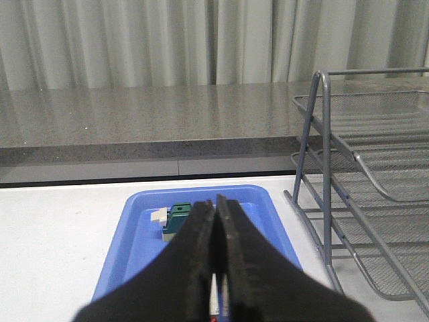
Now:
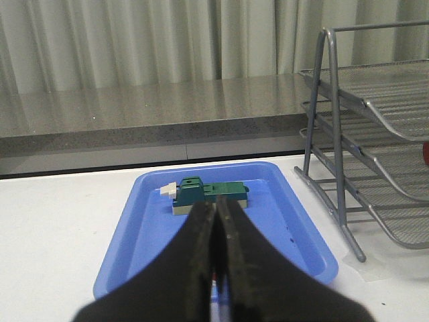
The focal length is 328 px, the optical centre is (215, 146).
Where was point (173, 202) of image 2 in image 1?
[163, 229]
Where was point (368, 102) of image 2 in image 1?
[358, 155]
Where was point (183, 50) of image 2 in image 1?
[178, 54]
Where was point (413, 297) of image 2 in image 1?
out of view
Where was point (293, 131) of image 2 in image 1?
[284, 153]
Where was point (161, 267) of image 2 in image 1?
on the gripper
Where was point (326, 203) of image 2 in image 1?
[313, 236]
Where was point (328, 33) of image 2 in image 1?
[323, 76]
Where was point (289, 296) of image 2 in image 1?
on the gripper
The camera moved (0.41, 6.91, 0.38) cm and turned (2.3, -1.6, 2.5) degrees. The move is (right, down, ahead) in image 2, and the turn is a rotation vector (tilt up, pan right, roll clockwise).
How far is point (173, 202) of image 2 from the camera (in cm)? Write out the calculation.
Same point in image 1: (163, 229)
Lens distortion: small
Without the rotation = (163, 229) rotated by (-2.3, 1.6, -2.5) degrees = (176, 245)
Shift in y = 245 - 202 = 43 px
Pixels from centre = 245 - 146 = 99 px
Depth = (focal length * move down - pixels from centre * move ahead) / shift = (328 * 6.91 - 99 * 0.38) / 43 = (2266.48 - 37.62) / 43 = 2228.86 / 43 = 51.8 cm
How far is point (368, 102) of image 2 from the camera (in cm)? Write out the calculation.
Same point in image 1: (358, 155)
Lens distortion: small
Without the rotation = (358, 155) rotated by (-2.3, 1.6, -2.5) degrees = (370, 162)
Shift in y = 162 - 102 = 60 px
Pixels from centre = 162 - 146 = 16 px
Depth = (focal length * move down - pixels from centre * move ahead) / shift = (328 * 6.91 - 16 * 0.38) / 60 = (2266.48 - 6.08) / 60 = 2260.4 / 60 = 37.7 cm
